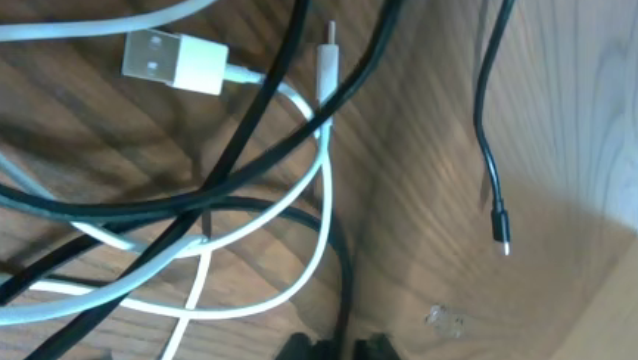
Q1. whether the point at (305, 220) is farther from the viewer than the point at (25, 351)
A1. Yes.

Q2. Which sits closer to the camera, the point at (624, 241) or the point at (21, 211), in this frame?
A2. The point at (21, 211).

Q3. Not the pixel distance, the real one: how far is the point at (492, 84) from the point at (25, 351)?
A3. 222 mm.

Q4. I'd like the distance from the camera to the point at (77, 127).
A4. 119 mm.

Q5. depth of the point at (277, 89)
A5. 147 mm.

